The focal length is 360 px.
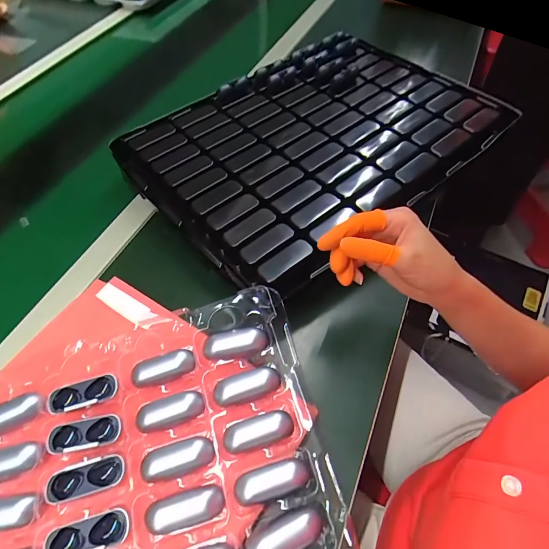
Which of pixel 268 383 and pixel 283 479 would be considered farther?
pixel 268 383

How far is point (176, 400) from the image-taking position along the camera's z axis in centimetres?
31.3

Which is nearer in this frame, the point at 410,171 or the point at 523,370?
the point at 523,370

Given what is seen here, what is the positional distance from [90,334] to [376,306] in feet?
1.048

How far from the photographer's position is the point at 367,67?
594mm

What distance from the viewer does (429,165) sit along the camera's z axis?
1.472ft

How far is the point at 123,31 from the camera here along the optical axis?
0.985 m

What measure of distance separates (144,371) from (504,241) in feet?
4.884

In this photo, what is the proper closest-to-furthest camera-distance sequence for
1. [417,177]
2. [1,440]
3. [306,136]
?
1. [1,440]
2. [417,177]
3. [306,136]

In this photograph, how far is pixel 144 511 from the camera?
0.928 feet

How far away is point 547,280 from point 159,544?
3.998 ft

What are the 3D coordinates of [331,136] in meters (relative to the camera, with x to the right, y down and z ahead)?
(0.077, -0.187, 0.493)

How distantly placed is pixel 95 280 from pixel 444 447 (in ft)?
1.674

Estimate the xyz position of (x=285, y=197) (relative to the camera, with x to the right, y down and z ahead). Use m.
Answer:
(0.013, -0.090, 0.429)

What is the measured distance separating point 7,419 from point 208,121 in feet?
1.374

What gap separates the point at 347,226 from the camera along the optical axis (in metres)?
0.307

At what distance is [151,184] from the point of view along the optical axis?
45.5 centimetres

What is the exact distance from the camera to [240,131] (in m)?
0.503

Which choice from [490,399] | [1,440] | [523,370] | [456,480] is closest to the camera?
[456,480]

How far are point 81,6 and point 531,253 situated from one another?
5.238 ft

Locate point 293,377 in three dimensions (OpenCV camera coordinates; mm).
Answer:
(16, 88, 309)

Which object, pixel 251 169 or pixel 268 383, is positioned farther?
pixel 251 169

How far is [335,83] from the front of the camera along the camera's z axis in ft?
1.783
